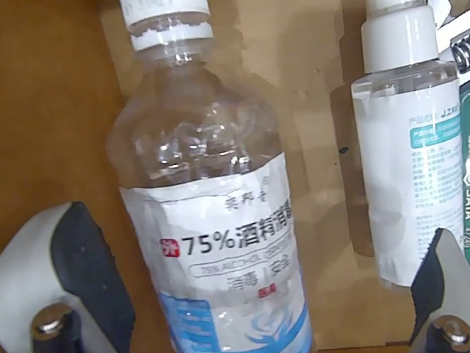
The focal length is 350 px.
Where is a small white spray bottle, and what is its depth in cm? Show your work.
Pixel: (407, 99)
Opposite edges: (355, 113), (459, 98)
Apparent span = sqrt((459 - 355)^2 + (113 - 98)^2) = 105 px
Real span ≈ 4.2 cm
Depth = focal length * real span / apparent span = 350 * 4.2 / 105 = 14.0 cm
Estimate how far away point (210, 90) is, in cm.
12.7
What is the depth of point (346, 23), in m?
0.157
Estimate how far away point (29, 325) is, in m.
0.075
